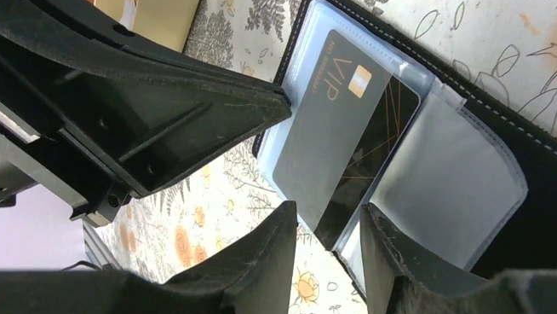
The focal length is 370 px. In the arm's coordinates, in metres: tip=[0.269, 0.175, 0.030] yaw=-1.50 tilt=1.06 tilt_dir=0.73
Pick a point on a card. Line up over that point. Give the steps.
Card: pixel (340, 143)
Spot straight below the gripper: (350, 205)
Offset right in the picture: about -0.005 m
Offset up in the picture: about 0.025 m
Picture right, in the arm's axes = (cos(yaw), sin(yaw)) = (cos(-1.50), sin(-1.50)) = (0.071, -0.997)
Picture up, in the arm's axes = (-sin(yaw), cos(yaw)) = (0.997, 0.071)
Move = offset right * picture right + offset up * picture up = -0.005 * (0.071, -0.997) + 0.025 * (0.997, 0.071) = (0.025, 0.007) m
Target = tip + move = (0.269, 0.175) + (0.025, 0.007) = (0.294, 0.182) m
Distance to move = sqrt(0.025^2 + 0.007^2) = 0.026 m
Lined up already (within 0.02 m)? 0.026 >= 0.02, so no
